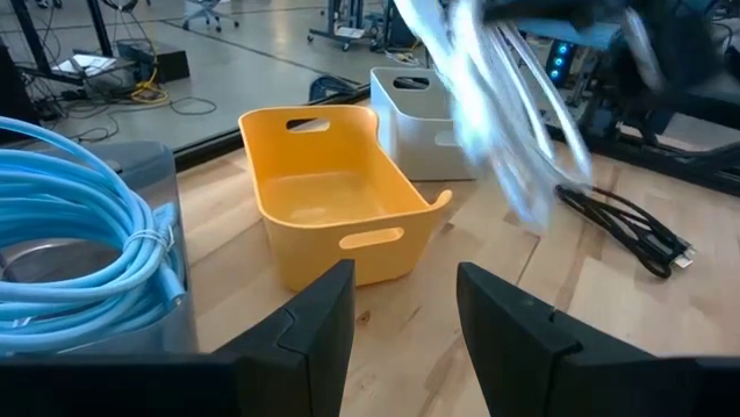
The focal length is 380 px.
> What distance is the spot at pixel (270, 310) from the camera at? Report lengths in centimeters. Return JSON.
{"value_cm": 27.9}
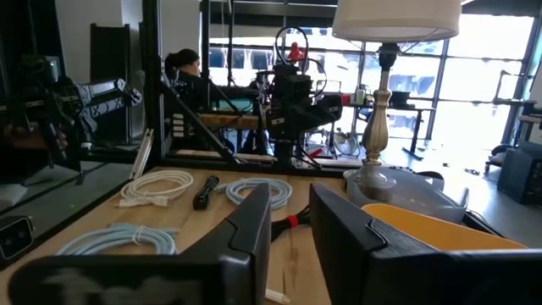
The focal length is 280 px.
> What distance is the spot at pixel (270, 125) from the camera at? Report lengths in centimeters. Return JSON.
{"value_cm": 62.1}
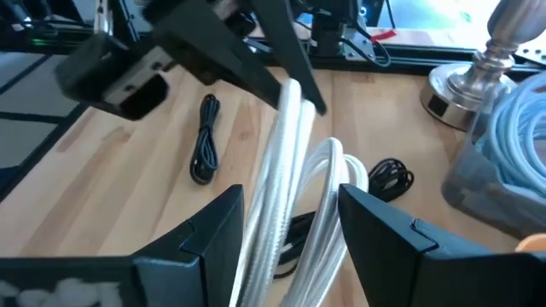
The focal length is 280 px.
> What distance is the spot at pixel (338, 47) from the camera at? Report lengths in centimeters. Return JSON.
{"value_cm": 47.4}
